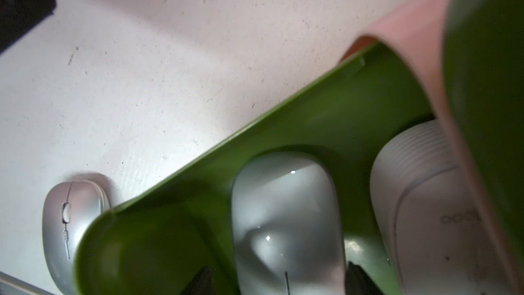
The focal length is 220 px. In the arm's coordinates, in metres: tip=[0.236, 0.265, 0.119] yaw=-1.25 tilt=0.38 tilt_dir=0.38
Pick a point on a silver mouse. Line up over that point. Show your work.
Silver mouse: at (77, 201)
Going straight down, the gripper lands at: (287, 200)
Error right in the image ≈ -0.180 m
Error up in the image ≈ 0.002 m
Image right, in the arm's axes = (cos(yaw), sin(yaw)) = (cos(-1.25), sin(-1.25)) = (0.315, -0.949)
Image up, in the arm's axes = (-sin(yaw), cos(yaw)) = (0.949, 0.315)
Move = error right * image right + error up * image up = -0.180 * (0.315, -0.949) + 0.002 * (0.949, 0.315) = (-0.055, 0.171) m
New position = tip + move = (0.236, 0.265) + (-0.055, 0.171) = (0.181, 0.436) m
Distance to move = sqrt((-0.055)^2 + 0.171^2) = 0.180 m
Already lined up (within 0.02 m)? 0.180 >= 0.02, so no
